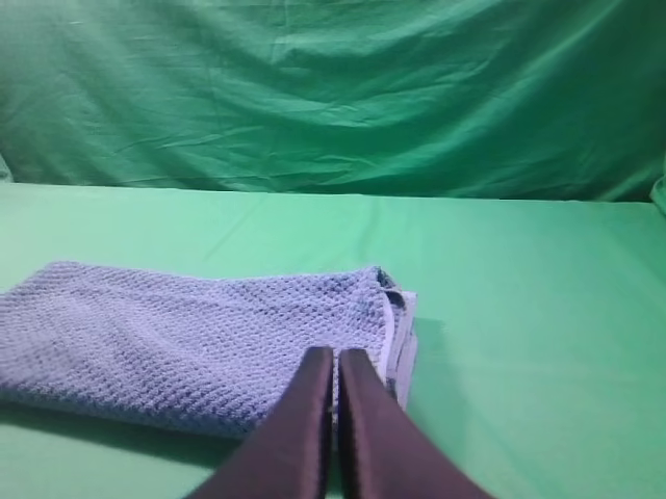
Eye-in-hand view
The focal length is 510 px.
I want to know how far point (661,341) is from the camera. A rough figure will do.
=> Around 424 mm.
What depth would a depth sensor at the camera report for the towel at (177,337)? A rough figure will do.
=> Around 437 mm.
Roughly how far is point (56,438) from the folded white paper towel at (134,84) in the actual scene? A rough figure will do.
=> The camera can't see the folded white paper towel from here.
